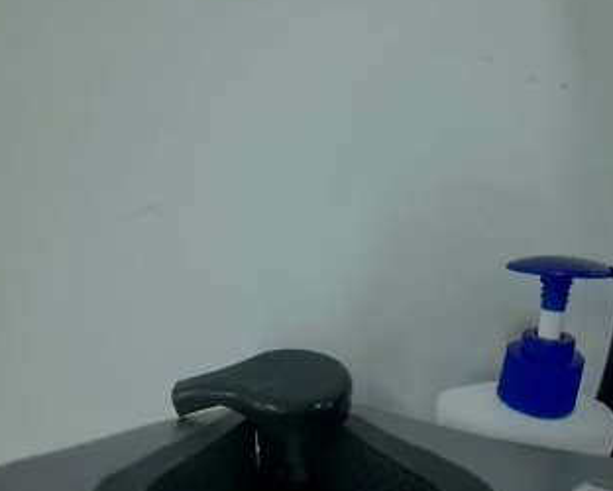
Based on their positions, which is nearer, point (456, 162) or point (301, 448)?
point (301, 448)

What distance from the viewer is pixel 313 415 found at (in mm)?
82

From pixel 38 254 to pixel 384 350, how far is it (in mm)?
169

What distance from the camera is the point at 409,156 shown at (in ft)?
0.423

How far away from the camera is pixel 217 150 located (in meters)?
0.118

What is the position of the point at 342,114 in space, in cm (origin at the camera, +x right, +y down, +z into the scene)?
(1.6, -5.7, 12.5)

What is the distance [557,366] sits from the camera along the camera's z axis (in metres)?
0.081

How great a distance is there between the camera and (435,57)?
0.130 m

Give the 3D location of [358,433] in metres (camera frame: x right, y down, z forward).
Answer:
(0.016, 0.054, 0.076)

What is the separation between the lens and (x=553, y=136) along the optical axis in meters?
0.139

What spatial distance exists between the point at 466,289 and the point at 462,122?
81 millimetres

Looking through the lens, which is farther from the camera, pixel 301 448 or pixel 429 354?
pixel 429 354

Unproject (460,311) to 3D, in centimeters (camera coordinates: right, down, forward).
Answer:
(7.6, 3.2, 13.6)

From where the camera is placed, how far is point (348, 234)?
0.414ft

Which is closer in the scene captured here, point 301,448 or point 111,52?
point 301,448

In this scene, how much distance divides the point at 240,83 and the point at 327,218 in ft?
0.229

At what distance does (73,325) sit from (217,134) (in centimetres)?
10.9

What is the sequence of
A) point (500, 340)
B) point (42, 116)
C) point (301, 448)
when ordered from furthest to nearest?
point (500, 340) > point (42, 116) > point (301, 448)

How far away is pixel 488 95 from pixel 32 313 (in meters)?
0.252

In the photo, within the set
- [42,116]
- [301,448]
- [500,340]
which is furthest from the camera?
[500,340]

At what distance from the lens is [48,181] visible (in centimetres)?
10.8

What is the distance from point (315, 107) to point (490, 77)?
9.8cm

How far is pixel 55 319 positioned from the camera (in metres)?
0.110
